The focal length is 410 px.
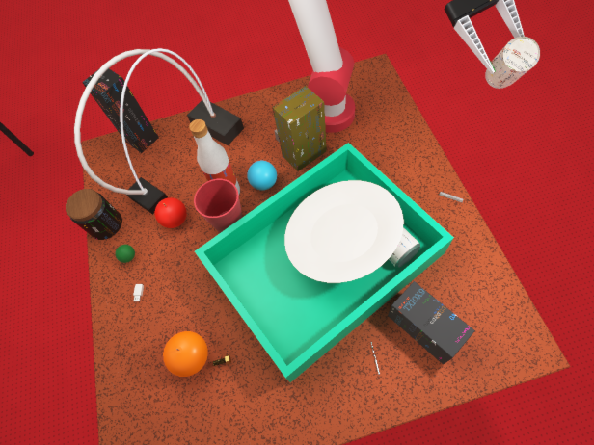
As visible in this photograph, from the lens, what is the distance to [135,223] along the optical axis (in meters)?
0.946

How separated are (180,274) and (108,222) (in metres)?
0.195

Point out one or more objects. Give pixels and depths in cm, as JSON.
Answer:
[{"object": "plate", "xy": [343, 231], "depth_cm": 81.5}, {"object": "box", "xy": [301, 127], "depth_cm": 85.3}]

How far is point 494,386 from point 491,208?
1.157 metres

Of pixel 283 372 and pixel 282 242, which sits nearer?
pixel 283 372

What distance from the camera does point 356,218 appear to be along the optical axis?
0.823 m

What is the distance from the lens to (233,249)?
0.886 meters

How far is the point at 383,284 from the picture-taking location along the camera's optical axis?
825 millimetres

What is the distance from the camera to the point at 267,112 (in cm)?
106.3

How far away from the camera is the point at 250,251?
88.4 cm

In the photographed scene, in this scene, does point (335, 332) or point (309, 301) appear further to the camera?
point (309, 301)

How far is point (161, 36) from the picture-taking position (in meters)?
2.426

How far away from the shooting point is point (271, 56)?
2.263 metres

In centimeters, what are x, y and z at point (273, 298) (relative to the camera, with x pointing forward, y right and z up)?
(83.3, -4.7, -15.2)

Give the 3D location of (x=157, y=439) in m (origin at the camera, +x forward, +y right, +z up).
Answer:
(0.737, -0.248, -0.387)

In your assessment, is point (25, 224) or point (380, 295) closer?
point (380, 295)

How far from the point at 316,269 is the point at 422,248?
0.774ft

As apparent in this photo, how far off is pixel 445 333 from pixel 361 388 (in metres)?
0.181
